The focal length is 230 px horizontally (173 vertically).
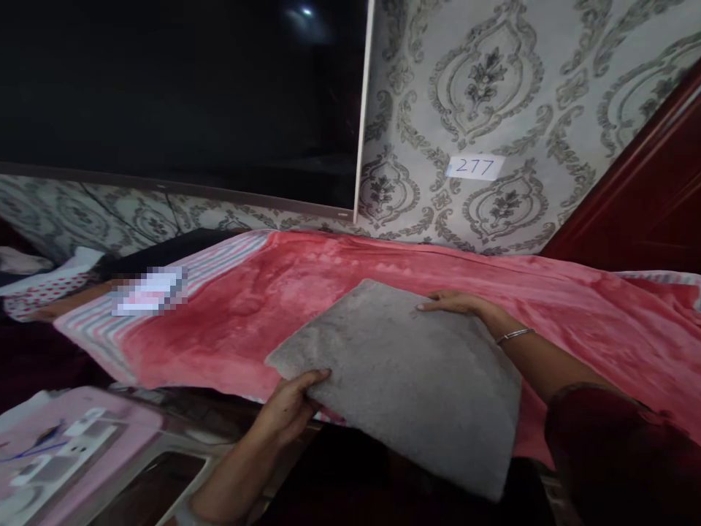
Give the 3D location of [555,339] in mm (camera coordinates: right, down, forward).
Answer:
(412, 200, 426)

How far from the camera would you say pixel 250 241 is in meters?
0.792

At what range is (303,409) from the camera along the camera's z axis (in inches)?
12.30

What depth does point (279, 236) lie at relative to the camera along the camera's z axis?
0.730 metres

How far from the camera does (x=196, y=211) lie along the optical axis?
3.071 ft

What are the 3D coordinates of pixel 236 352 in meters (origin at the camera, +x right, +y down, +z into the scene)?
(-0.183, 0.193, 0.411)

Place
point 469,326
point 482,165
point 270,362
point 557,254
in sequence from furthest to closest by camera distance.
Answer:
point 557,254 → point 482,165 → point 469,326 → point 270,362

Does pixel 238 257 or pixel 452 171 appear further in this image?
pixel 238 257

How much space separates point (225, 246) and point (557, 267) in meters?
1.020

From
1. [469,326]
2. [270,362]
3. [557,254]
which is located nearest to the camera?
[270,362]

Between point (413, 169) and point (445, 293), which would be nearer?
point (445, 293)

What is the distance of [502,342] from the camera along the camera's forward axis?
0.315m

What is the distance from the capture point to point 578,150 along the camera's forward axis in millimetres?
485

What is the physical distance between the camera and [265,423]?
0.282m

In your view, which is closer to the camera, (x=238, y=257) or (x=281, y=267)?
(x=281, y=267)

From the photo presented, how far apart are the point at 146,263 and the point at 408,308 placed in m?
0.708

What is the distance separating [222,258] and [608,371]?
91.3 centimetres

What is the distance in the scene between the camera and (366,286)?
0.517 meters

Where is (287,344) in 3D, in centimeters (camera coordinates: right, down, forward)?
(-9.0, 15.8, 36.2)

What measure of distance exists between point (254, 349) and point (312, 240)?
1.350 ft

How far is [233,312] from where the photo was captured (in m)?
0.487

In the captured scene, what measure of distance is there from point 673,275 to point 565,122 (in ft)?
2.327

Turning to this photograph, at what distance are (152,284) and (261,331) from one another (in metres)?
0.322
